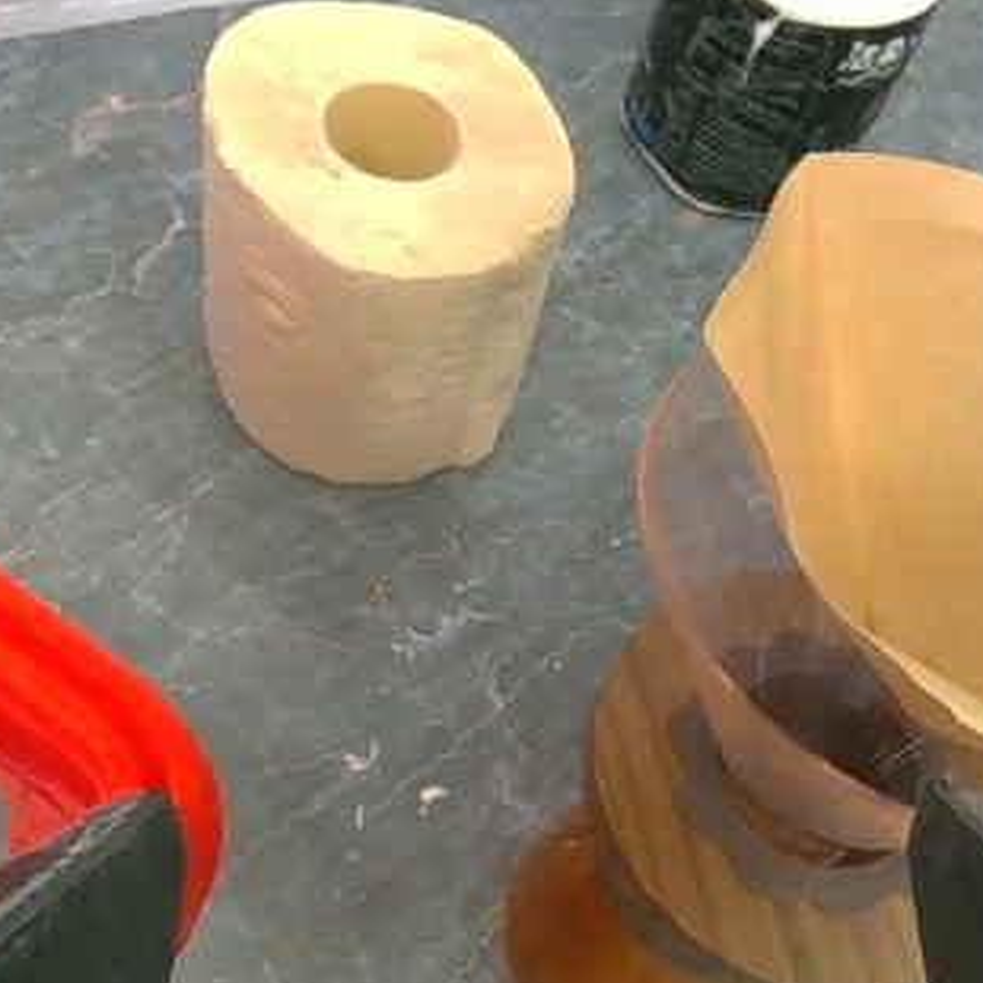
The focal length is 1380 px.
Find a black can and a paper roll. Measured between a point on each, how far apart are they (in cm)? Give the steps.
Black can: at (790, 20), depth ≈ 48.9 cm
Paper roll: at (389, 192), depth ≈ 39.3 cm
Offset in the image plane ≈ 16.1 cm
Depth offset = 48.9 - 39.3 = 9.6 cm
Total distance = √(offset in the image plane² + depth offset²) = √(16.1² + 9.6²) = 18.7 cm
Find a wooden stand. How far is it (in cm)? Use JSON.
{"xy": [691, 908], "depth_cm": 27.1}
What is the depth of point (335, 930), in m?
0.398
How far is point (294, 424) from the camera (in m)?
0.446
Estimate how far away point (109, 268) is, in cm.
49.0
